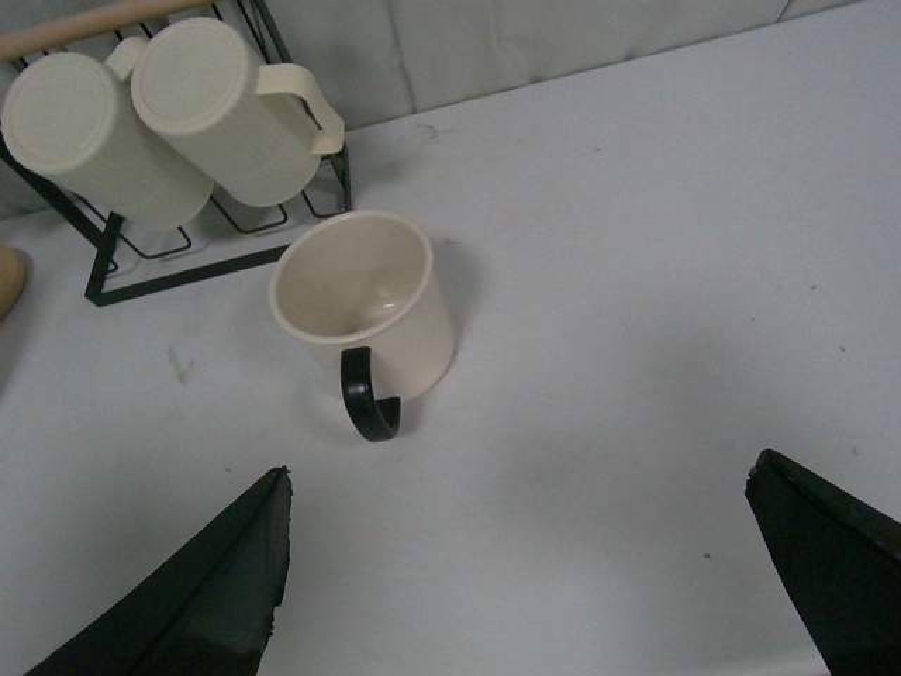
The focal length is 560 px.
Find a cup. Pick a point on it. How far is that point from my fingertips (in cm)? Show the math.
Where the fingertips would meet: at (495, 470), depth ≈ 10.0 cm
Cup: at (368, 302), depth ≈ 40.0 cm
Ahead = object depth - fingertip depth = 40.0 - 10.0 = 30.0 cm
Right of the fingertips ≈ -6.7 cm
Down from the fingertips ≈ -5.3 cm
Distance = √(ahead² + right² + down²) = √(30.0² + (-6.7)² + (-5.3)²) = 31.2 cm
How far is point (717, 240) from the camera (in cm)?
38.4
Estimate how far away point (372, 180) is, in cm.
48.5
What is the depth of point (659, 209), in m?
0.41
